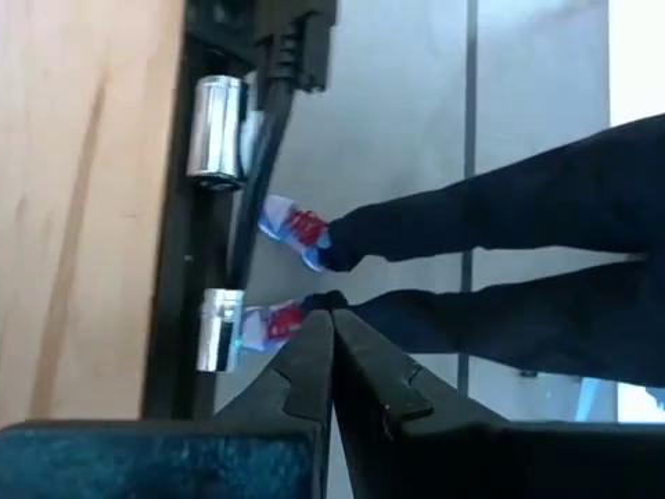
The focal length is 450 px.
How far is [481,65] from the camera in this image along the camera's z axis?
1747 mm

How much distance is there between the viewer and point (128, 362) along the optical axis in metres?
0.104

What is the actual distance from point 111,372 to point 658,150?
0.685 m

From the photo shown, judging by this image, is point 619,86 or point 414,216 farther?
point 619,86

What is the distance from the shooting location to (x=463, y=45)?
1.679 meters

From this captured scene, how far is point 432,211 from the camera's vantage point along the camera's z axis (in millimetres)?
854

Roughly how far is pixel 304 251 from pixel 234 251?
3.069ft

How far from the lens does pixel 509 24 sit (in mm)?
1912

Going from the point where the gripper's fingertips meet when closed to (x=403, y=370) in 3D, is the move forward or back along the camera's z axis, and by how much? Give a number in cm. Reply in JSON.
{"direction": "back", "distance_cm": 3.5}

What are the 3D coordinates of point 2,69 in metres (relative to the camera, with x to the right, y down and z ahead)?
(-0.070, -0.038, 0.089)

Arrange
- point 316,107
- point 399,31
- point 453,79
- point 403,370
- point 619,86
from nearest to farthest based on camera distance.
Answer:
point 403,370, point 316,107, point 399,31, point 453,79, point 619,86

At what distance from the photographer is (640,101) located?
2.343 metres

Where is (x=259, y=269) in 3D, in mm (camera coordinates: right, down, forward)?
(-170, 47, 1033)

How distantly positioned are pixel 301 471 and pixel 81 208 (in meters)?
0.088

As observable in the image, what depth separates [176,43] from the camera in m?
0.116

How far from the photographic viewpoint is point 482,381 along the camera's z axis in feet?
4.773

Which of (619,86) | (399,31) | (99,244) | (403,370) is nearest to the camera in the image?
(403,370)

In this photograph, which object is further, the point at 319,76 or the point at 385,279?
the point at 385,279

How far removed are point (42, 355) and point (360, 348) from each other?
0.225 feet

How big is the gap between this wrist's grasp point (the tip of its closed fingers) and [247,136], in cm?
5.4

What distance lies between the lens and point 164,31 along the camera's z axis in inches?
4.49

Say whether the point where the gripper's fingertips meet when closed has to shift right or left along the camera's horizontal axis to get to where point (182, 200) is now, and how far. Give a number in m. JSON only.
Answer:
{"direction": "left", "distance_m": 0.040}

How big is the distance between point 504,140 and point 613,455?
194.5 cm

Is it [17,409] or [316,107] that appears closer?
[17,409]

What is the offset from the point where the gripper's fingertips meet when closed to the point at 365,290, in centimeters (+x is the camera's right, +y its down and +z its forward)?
(8.2, 8.6, 107.0)

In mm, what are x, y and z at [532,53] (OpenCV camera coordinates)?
(869, -856, 2031)

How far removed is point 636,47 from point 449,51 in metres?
1.444
